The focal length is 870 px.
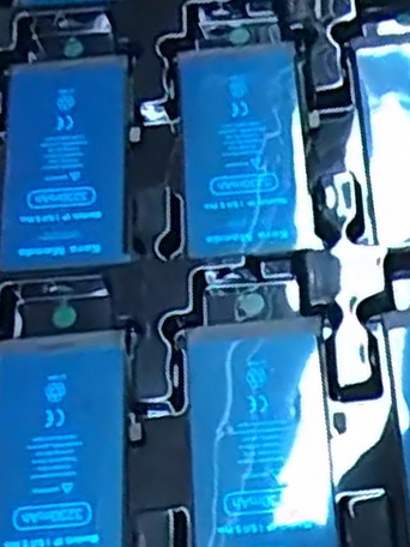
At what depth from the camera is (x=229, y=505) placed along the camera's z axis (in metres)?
0.260

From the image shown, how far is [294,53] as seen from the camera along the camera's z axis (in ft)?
1.057

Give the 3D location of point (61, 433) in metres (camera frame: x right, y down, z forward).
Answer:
(-0.044, 0.050, 0.276)

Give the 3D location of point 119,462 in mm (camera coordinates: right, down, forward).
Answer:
(-26, 58, 271)

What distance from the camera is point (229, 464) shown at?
0.265 metres

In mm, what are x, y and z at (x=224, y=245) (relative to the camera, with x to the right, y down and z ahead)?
(7, -9, 295)

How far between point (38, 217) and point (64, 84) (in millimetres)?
54

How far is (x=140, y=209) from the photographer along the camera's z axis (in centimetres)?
30.1

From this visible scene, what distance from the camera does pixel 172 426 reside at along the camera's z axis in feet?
0.904

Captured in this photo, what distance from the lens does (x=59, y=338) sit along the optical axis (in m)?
0.290

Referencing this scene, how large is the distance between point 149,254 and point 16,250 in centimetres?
4.6

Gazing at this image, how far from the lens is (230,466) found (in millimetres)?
265

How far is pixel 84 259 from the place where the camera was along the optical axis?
0.990 feet

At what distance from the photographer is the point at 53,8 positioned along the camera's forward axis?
1.128ft
